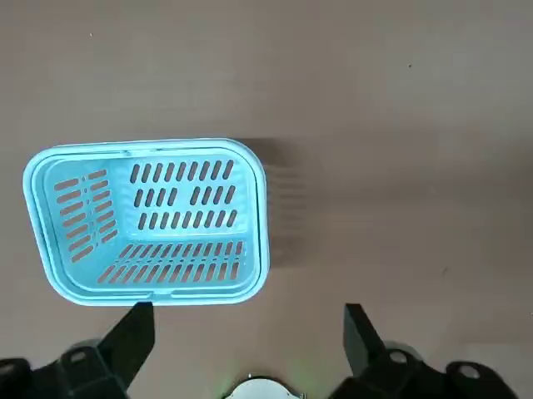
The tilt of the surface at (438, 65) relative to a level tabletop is 0°.
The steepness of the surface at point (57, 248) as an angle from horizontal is 78°.
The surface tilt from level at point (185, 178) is 3°.
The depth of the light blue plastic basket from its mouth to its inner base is 17.9 cm.
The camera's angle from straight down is 16°.
